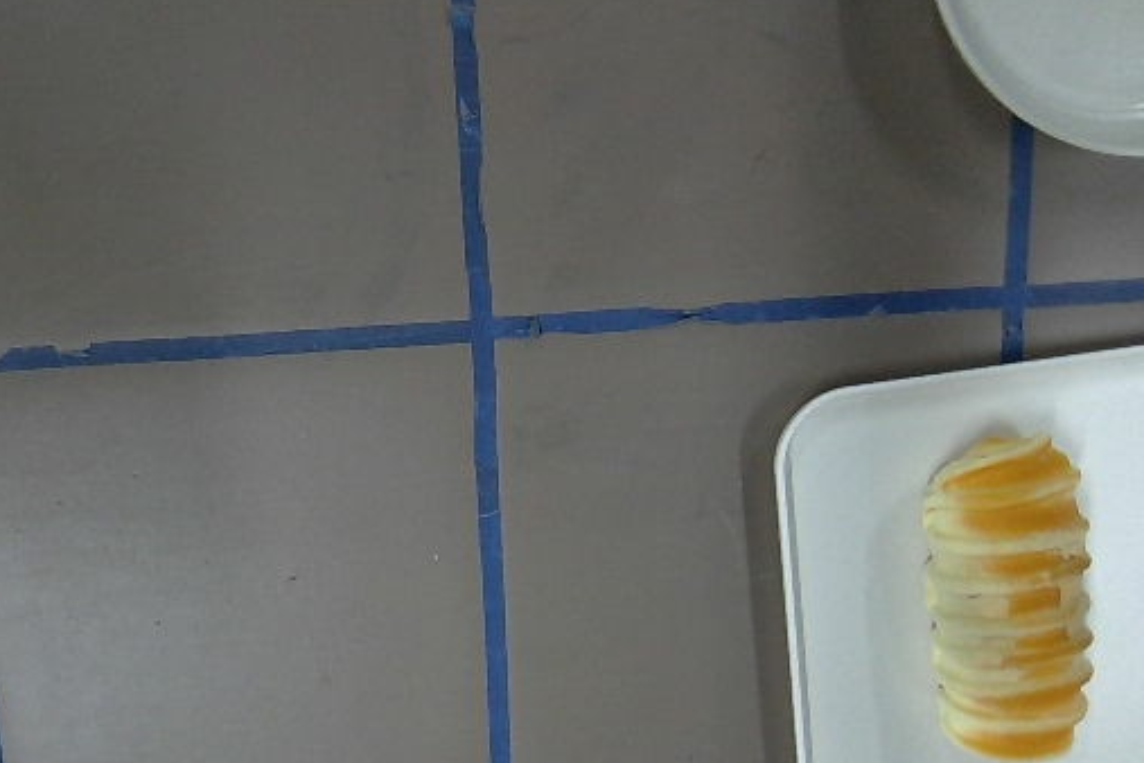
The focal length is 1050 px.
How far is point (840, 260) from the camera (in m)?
0.46
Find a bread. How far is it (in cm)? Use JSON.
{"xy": [1005, 527], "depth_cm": 44.3}
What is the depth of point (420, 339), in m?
0.46
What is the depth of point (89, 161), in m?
0.45
